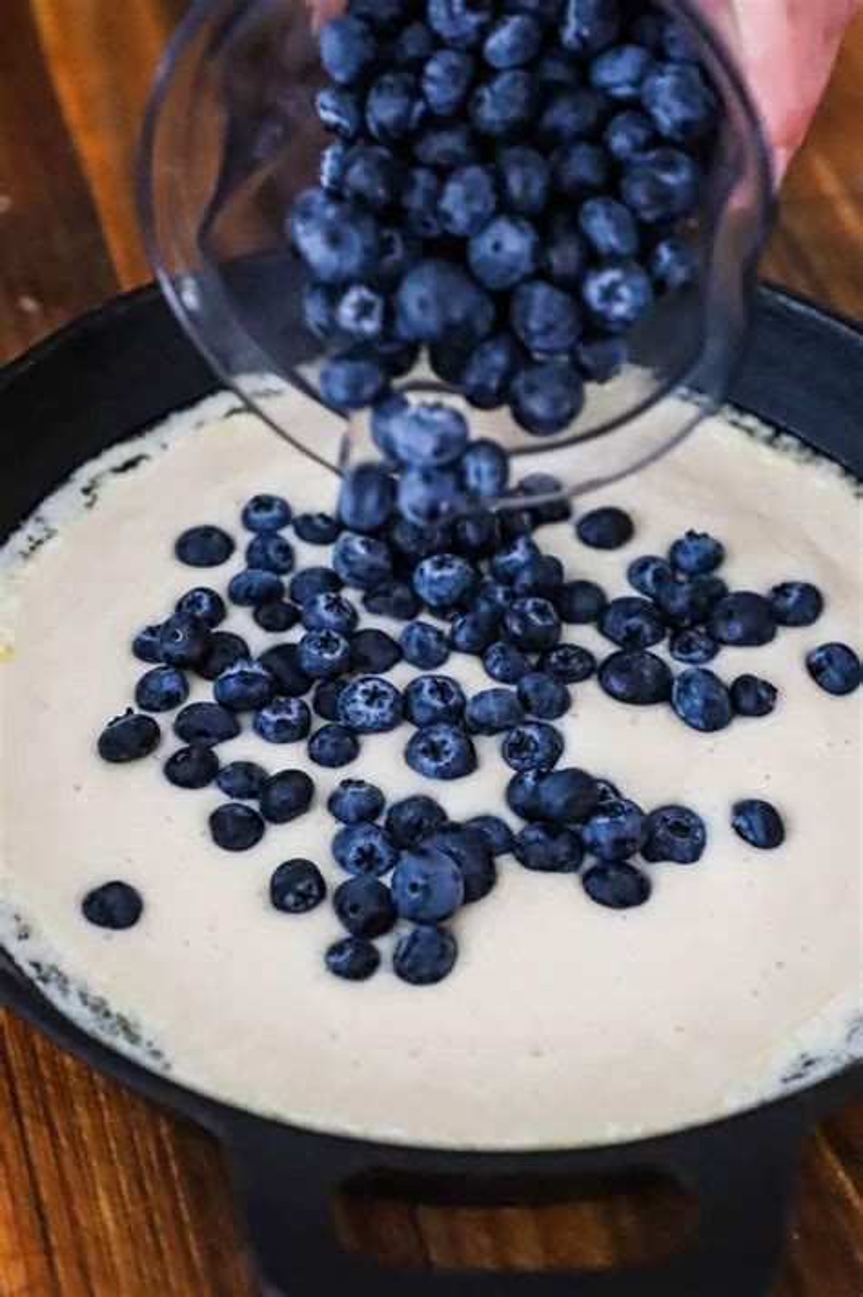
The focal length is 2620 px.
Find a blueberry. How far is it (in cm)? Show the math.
Position in the image: (443, 305)
Edge pixels: (395, 294), (494, 321)
Span in the image = √((494 - 395)² + (321 - 294)²) = 103 px
True span ≈ 1.8 cm
Distance from the camera = focal length × true span / span in the image = 2620 × 1.8 / 103 = 45.8 cm
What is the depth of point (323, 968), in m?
0.510
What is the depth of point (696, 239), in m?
0.494
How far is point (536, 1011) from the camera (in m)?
0.505
